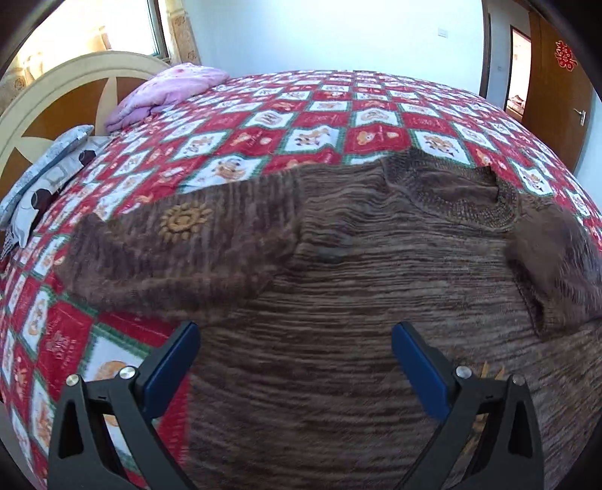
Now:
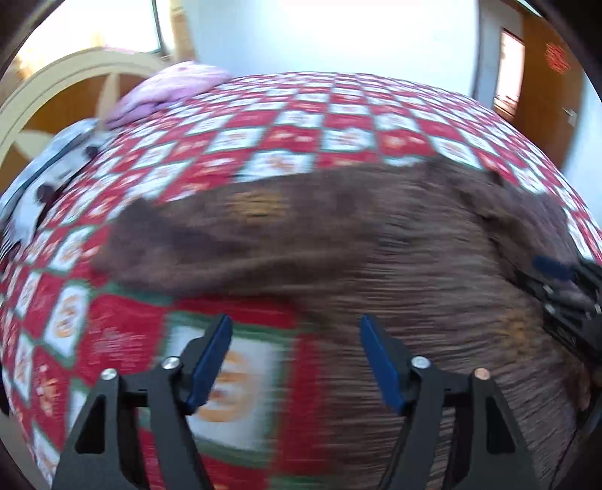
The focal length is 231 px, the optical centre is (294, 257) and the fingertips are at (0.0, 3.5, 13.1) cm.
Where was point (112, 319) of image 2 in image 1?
[60, 323]
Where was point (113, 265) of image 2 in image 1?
[66, 276]
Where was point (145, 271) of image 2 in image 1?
[83, 284]
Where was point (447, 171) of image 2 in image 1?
[416, 169]
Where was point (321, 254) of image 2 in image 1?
[225, 278]
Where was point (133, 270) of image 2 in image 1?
[76, 283]
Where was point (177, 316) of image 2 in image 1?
[99, 327]
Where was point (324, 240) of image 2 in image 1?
[232, 262]
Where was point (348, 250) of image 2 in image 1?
[256, 274]
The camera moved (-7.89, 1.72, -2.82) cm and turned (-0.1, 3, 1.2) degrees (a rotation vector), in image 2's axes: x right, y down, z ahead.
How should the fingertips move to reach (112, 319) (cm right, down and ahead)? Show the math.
In image 1: (60, 323)
Lens distortion: too large to triangulate
Depth ≈ 14.5 cm
Right of the camera ≈ -15.4 cm
Down from the camera ≈ 5.2 cm
From the fingertips = (right, down, depth) − fingertips = (-15.4, 5.2, 14.5) − (0.0, 3.5, 13.1) = (-15.4, 1.7, 1.4) cm
Between the fingers? no
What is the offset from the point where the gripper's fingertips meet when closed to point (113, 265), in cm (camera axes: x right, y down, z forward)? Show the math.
In image 1: (66, 276)
Lens distortion: too large to triangulate
Depth ≈ 16.9 cm
Right of the camera ≈ -17.1 cm
Down from the camera ≈ 0.8 cm
From the fingertips = (right, down, depth) − fingertips = (-17.1, 0.8, 16.9) − (0.0, 3.5, 13.1) = (-17.1, -2.7, 3.8) cm
Between the fingers? no
